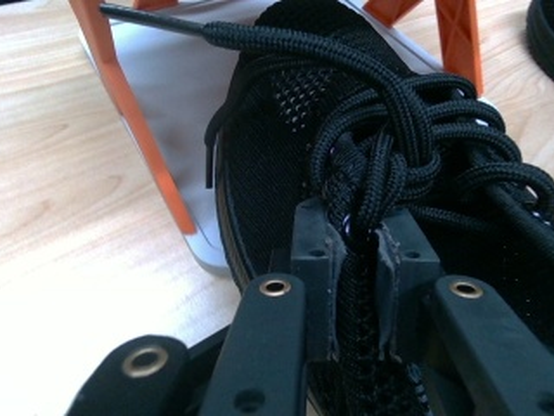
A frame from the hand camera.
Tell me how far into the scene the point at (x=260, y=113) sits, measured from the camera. 16.8 centimeters.
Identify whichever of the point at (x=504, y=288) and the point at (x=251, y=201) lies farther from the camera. The point at (x=251, y=201).
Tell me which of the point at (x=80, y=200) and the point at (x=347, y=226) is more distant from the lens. The point at (x=80, y=200).
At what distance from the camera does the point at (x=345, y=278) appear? 8.6 centimeters.
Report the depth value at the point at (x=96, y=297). 21.3 centimeters.
